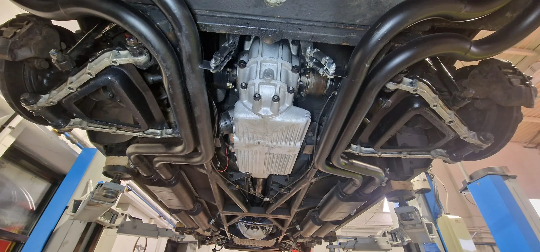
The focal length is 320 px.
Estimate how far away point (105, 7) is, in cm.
91.9
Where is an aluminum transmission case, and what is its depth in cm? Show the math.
Pixel: (267, 112)
Edge pixels: (265, 177), (270, 44)
Size in pixels = sqrt((270 - 265)^2 + (177 - 44)^2) = 133 px
True size: about 48.2 cm
Distance from the camera = focal length * true size / size in pixels = 320 * 48.2 / 133 = 116.0 cm
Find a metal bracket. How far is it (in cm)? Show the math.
Pixel: (89, 75)
Edge pixels: (26, 107), (148, 53)
Size in pixels = sqrt((148 - 26)^2 + (107 - 53)^2) = 133 px
True size: about 44.2 cm
Distance from the camera = focal length * true size / size in pixels = 320 * 44.2 / 133 = 106.3 cm
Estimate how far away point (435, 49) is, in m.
0.946
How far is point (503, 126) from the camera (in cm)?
122.9
